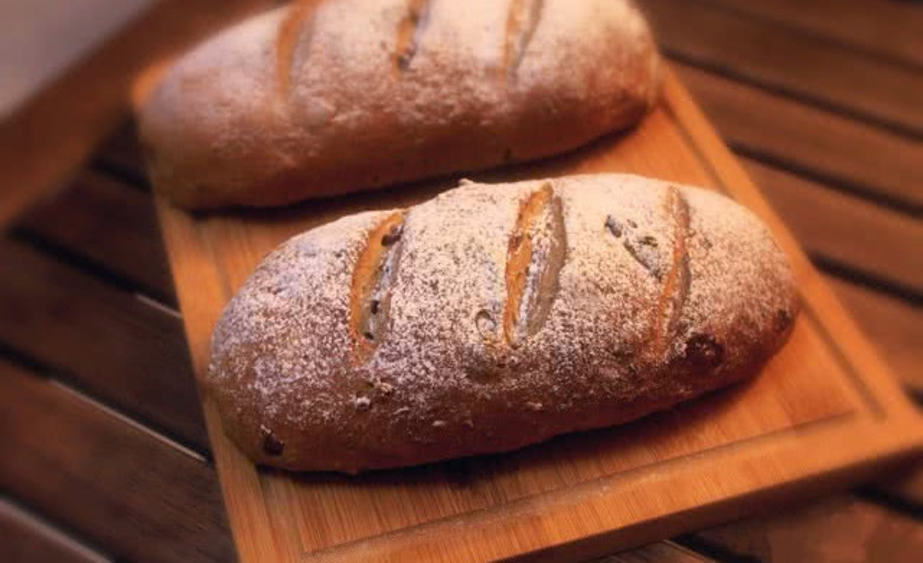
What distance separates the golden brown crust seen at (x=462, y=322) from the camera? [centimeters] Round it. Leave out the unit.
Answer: 49
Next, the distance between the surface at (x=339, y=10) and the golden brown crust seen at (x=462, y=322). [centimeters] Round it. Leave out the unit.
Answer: 20
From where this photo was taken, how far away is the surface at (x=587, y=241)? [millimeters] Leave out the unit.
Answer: 512
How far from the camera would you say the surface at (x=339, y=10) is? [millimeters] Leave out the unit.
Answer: 615
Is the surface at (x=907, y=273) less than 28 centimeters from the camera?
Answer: No
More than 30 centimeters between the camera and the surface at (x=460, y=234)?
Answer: Yes
